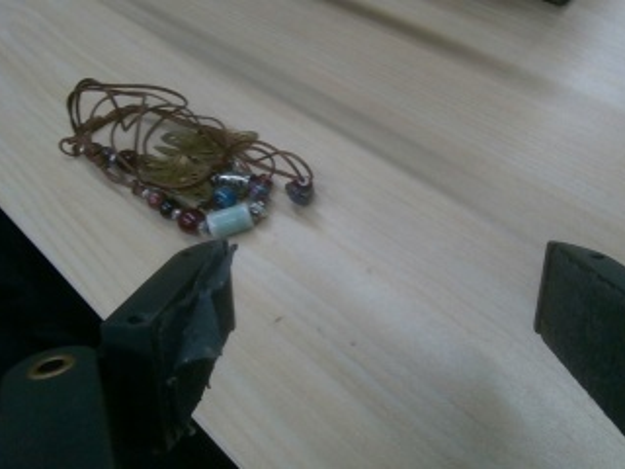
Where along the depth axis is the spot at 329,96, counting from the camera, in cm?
The camera is 18.7 centimeters from the spot at 329,96.
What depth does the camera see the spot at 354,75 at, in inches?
The depth is 7.5 inches.
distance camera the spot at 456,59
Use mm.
Approximately 187 millimeters.
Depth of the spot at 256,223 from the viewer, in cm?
It's 16.0 centimeters away.
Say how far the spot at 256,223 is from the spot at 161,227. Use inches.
About 1.5 inches apart.
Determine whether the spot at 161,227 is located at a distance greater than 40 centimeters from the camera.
No.
